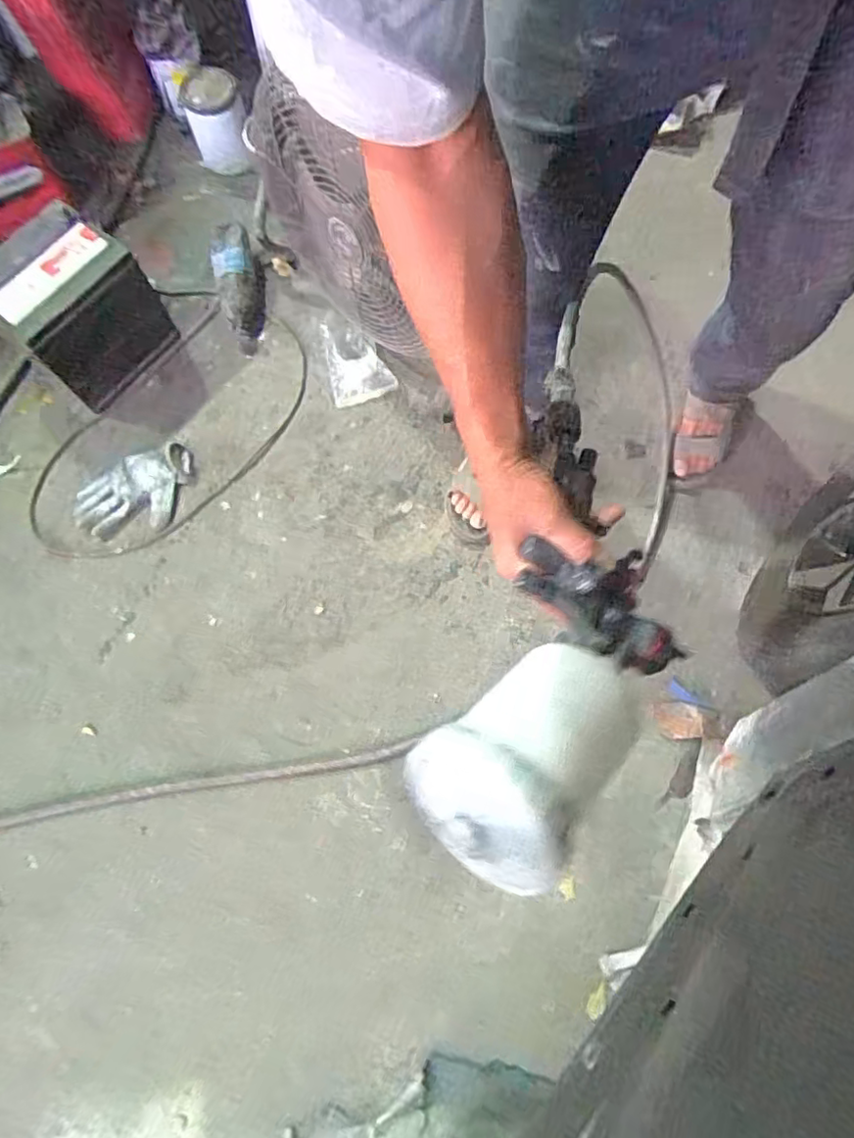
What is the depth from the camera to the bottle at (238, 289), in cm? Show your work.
Edge pixels: (220, 228), (256, 352)
Physical span across the line of sight ≈ 23.9 cm
Span in pixels = √((256 - 220)² + (352 - 228)²) = 129 px
Focal length ≈ 600 px
Distance from the camera = focal length · physical span / span in pixels = 600 · 23.9 / 129 = 111.2 cm
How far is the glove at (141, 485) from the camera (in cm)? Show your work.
Edge pixels: (72, 517), (195, 475)
Physical span across the line of sight ≈ 21.9 cm
Span in pixels = √((195 - 72)² + (517 - 475)²) = 130 px
Distance from the camera = focal length · physical span / span in pixels = 600 · 21.9 / 130 = 101.1 cm
